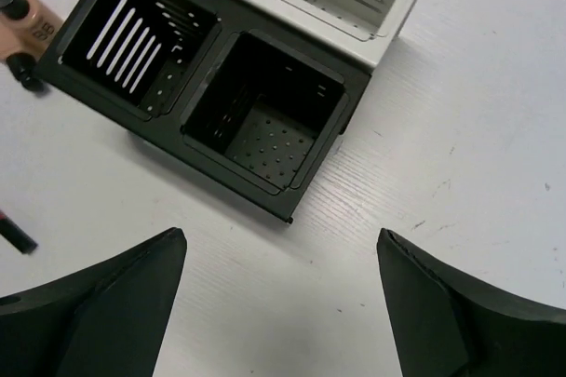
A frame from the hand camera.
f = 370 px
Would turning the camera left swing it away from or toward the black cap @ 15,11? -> toward
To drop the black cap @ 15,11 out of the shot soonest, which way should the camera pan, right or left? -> right
